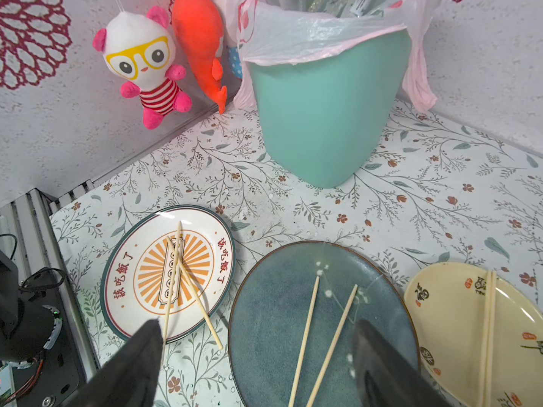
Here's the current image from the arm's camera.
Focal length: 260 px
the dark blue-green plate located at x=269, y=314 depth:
33.8 cm
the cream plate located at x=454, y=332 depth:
32.1 cm
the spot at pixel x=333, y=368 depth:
30.3 cm
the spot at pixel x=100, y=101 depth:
51.3 cm
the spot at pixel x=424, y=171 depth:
46.2 cm
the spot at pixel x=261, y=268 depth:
35.6 cm
